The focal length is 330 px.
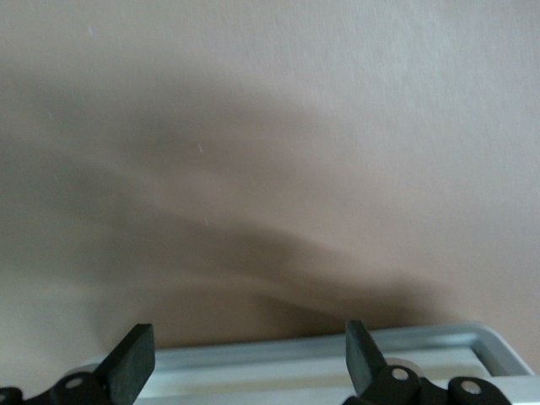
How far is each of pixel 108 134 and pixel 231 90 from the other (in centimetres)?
7.5

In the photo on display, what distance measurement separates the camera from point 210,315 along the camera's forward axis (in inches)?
8.98

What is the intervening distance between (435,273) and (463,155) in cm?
7.6

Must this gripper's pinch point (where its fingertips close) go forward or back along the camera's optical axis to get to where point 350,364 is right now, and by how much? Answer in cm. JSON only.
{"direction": "back", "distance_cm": 2.2}

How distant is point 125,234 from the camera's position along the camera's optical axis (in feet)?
0.681

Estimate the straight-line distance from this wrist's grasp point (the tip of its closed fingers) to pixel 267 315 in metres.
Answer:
0.063

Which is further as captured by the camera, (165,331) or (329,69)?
(165,331)

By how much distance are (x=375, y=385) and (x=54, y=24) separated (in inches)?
8.44

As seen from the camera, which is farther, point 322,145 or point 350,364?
point 322,145

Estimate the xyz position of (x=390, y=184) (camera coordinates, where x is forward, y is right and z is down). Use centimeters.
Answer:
(18.5, 6.7, -1.2)

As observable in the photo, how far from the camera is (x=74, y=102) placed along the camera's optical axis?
178 mm

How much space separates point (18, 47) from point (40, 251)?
0.124 metres

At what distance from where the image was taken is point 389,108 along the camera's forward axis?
17.0 cm

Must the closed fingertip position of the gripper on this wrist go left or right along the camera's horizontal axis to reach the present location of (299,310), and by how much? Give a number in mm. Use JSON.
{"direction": "right", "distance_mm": 29}

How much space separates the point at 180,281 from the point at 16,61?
0.506 ft

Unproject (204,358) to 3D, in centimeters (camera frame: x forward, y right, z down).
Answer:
(22.7, -4.8, 10.6)

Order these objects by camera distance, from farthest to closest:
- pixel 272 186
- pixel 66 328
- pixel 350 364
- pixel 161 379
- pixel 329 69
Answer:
1. pixel 66 328
2. pixel 161 379
3. pixel 272 186
4. pixel 329 69
5. pixel 350 364

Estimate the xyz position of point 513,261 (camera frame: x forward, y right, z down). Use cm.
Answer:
(19.8, 14.7, 3.4)

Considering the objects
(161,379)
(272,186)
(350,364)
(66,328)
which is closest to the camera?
(350,364)

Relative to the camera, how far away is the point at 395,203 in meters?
0.189

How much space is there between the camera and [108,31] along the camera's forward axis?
0.538 ft

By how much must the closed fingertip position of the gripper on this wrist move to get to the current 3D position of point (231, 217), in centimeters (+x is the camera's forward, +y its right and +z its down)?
(3.4, -1.5, -5.6)

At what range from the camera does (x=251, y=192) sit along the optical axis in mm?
192

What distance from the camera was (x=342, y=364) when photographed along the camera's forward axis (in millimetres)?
204

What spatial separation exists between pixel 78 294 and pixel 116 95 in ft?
0.469

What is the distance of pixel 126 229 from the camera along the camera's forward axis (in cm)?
20.6

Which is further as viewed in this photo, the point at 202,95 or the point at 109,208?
the point at 109,208
